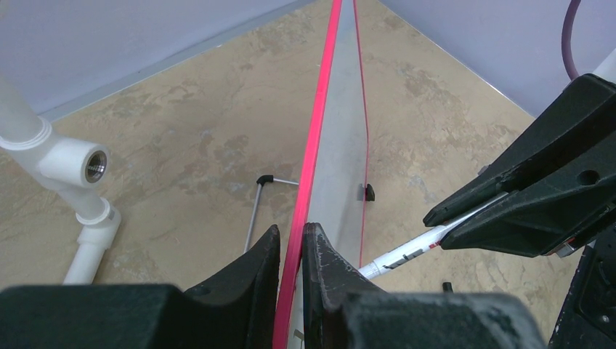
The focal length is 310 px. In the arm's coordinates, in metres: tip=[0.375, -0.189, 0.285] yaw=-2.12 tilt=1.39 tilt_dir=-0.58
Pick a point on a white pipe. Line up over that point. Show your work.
White pipe: at (62, 160)
Spot straight below the gripper: (295, 228)
Error right in the picture: about -0.170 m
Error up in the picture: about 0.077 m
Picture right, in the arm's axes = (cos(yaw), sin(yaw)) = (cos(-2.12), sin(-2.12)) = (-0.522, -0.853)
Picture up, in the arm's axes = (-sin(yaw), cos(yaw)) = (0.853, -0.522)
Move = error right * picture right + error up * picture up = -0.170 * (-0.522, -0.853) + 0.077 * (0.853, -0.522) = (0.154, 0.105) m
New position = tip + move = (0.375, -0.189) + (0.154, 0.105) = (0.529, -0.084) m
Distance to move = sqrt(0.154^2 + 0.105^2) = 0.186 m
Already lined up (within 0.02 m)? 0.186 >= 0.02, so no
